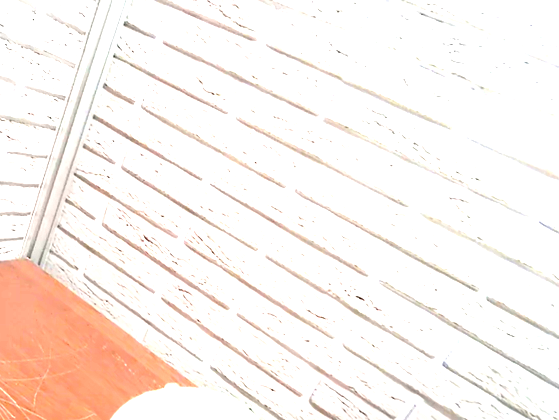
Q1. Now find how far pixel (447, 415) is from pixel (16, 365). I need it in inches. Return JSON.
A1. {"answer_in": 21.0}

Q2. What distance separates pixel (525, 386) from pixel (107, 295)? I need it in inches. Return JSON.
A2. {"answer_in": 23.2}

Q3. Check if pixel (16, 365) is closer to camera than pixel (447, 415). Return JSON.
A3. {"answer": true}

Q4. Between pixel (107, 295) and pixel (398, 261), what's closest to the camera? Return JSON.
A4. {"answer": "pixel (398, 261)"}

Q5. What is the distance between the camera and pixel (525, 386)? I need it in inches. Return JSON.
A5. {"answer_in": 24.2}

